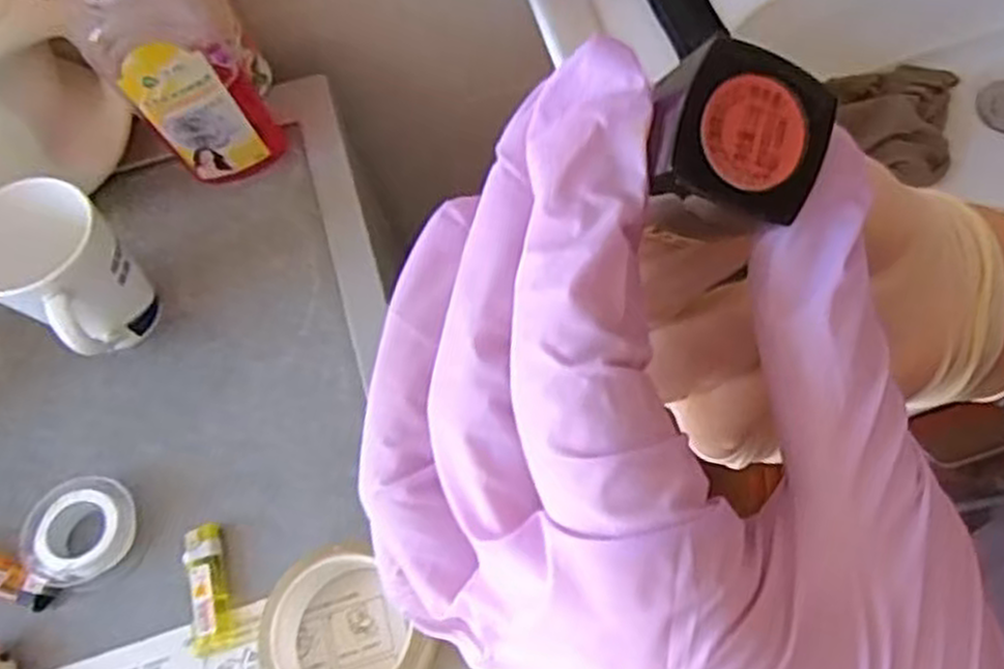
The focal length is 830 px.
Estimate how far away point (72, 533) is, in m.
0.50
